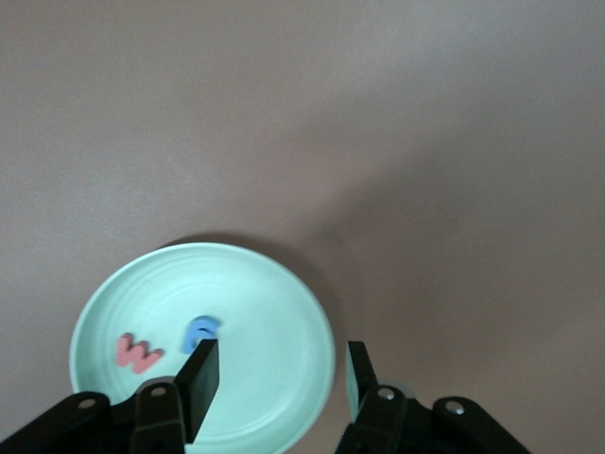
Input: How much lateral travel brings the tool tip in line with the green plate @ [255, 303]?
Output: 3.1 cm to the left
Input: Quick check: fingertips to the green plate @ [255, 303], along the approach axis, how far?
Output: 13.7 cm
